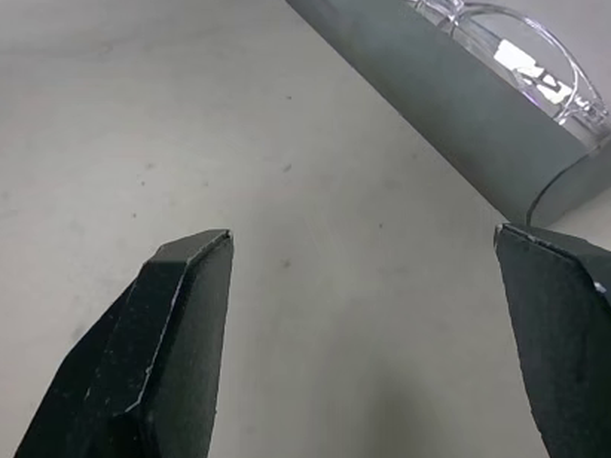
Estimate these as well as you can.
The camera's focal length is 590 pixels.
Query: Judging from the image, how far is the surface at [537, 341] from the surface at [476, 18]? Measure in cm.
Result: About 14.7 cm apart.
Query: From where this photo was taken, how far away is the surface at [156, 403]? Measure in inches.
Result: 2.5 in, roughly.
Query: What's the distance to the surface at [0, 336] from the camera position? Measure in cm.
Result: Around 13.1 cm.
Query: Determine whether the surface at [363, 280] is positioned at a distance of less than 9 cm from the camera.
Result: No.
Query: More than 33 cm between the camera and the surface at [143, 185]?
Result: No.
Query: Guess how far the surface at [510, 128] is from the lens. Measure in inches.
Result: Somewhere near 5.7 in.
